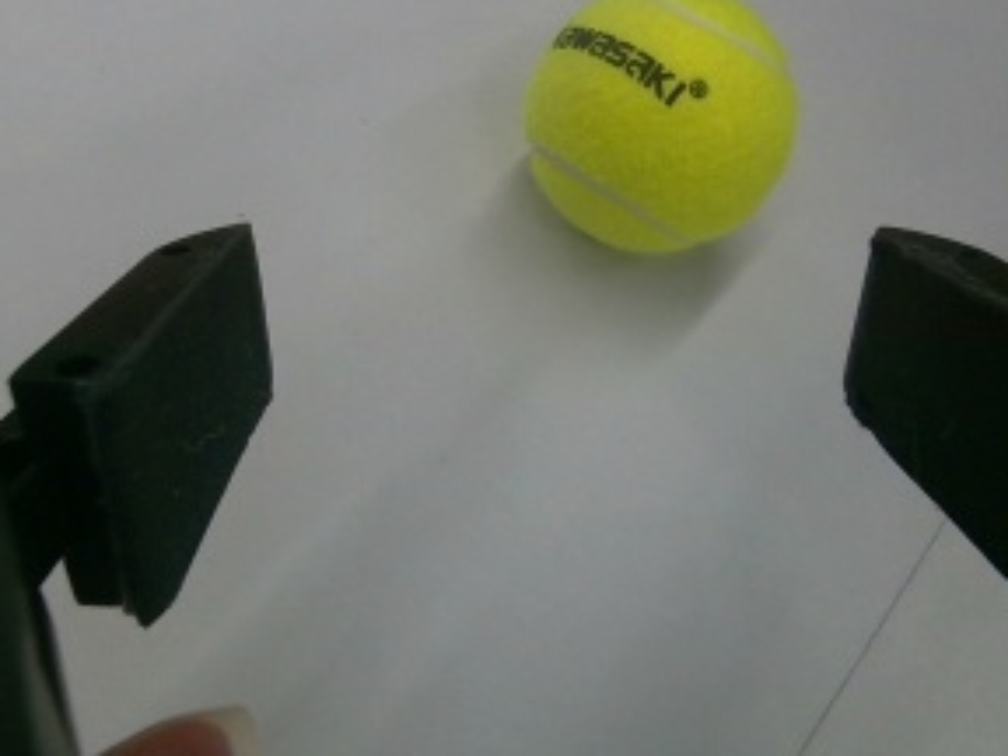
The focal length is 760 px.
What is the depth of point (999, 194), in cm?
25.5
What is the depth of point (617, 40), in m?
0.169
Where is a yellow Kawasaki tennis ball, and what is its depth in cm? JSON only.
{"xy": [663, 106], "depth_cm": 16.4}
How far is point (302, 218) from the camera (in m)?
0.200
